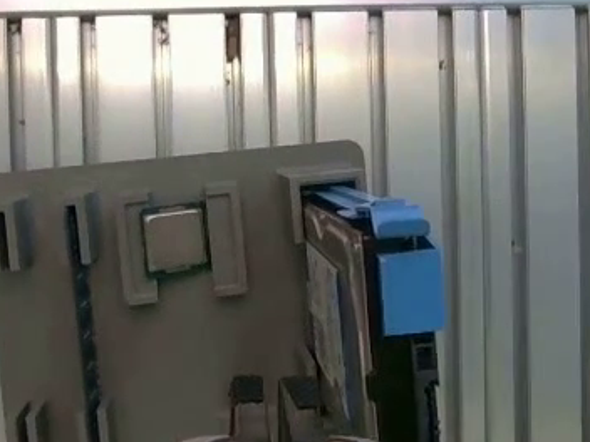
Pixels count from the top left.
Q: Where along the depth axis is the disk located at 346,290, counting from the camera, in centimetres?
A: 24.0
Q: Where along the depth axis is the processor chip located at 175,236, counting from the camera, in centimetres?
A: 35.0
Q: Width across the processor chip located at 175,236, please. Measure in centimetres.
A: 3.2
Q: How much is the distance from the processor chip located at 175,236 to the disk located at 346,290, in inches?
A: 5.1
